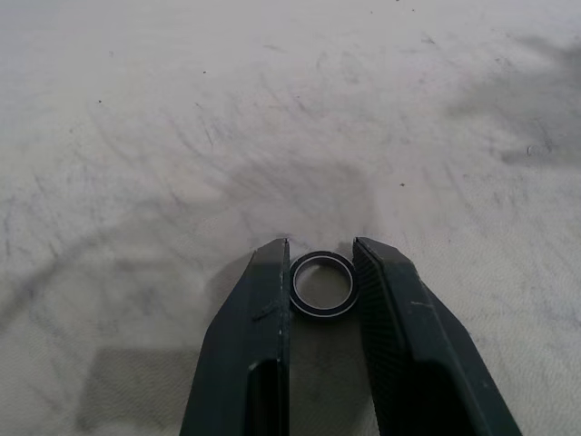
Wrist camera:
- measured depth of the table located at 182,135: 5.4 in
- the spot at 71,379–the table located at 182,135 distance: 3.5 in
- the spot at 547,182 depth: 4.9 in
